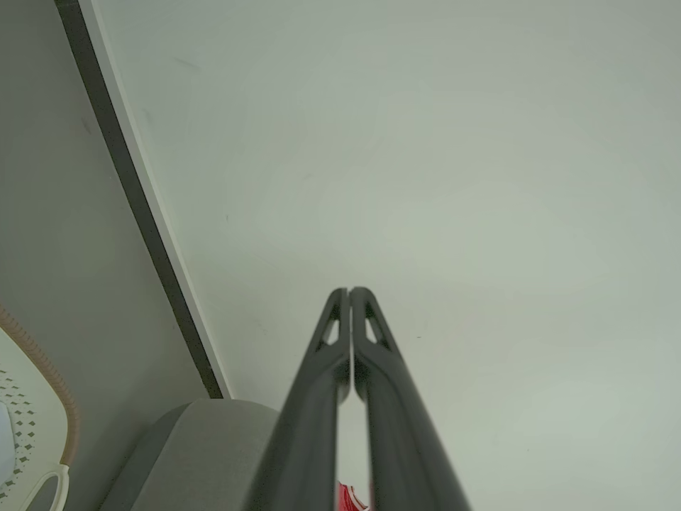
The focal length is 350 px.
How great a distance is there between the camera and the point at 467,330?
31.89 inches

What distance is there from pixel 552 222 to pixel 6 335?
83.0 centimetres

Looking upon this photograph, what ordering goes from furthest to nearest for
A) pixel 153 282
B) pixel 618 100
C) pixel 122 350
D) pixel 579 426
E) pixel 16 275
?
pixel 579 426 > pixel 153 282 > pixel 122 350 > pixel 618 100 > pixel 16 275

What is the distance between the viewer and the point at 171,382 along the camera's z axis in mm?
811

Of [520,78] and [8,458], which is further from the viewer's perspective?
[520,78]

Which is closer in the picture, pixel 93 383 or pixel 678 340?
pixel 93 383

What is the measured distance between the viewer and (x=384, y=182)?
66.2 centimetres

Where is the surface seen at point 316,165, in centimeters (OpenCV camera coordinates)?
(-4.4, -16.8, 65.5)

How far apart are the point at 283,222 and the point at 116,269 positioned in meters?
0.335

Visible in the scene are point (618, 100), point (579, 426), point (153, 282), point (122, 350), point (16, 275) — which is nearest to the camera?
point (16, 275)

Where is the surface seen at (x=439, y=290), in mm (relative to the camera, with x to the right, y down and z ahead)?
(220, 79, 765)

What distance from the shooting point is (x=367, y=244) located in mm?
724

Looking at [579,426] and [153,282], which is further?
[579,426]

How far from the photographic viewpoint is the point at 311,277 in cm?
76.9

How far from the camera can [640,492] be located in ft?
3.534

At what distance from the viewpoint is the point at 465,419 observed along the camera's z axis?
956mm

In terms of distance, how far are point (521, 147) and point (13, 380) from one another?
79.2cm

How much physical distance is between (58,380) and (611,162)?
88.4 centimetres

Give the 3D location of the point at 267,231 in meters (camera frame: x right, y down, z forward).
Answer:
(-0.152, -0.050, 0.724)

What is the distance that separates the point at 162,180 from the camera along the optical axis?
686 mm

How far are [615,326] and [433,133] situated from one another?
2.047ft

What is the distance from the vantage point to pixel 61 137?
55.9 centimetres

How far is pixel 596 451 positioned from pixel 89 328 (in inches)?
53.74
